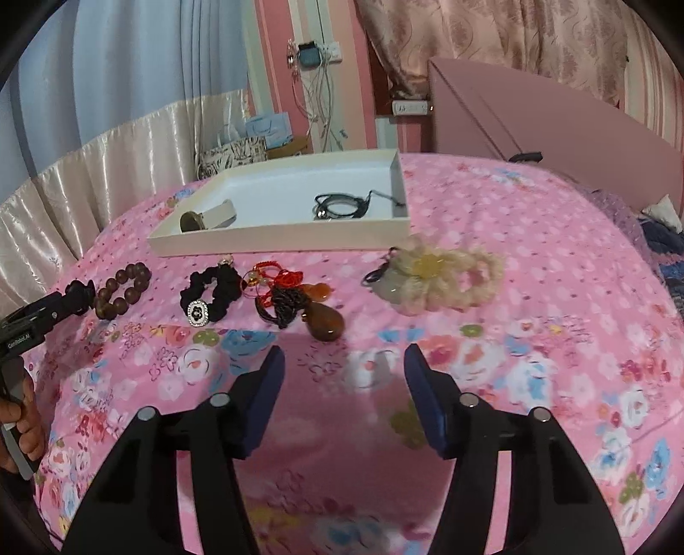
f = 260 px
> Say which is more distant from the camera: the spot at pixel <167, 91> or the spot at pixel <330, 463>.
the spot at pixel <167, 91>
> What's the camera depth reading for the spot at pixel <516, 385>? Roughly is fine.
roughly 12 cm
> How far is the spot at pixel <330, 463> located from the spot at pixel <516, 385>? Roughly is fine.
roughly 12 cm
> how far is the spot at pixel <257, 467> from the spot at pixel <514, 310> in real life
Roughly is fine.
roughly 20 cm
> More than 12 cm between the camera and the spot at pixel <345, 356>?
yes
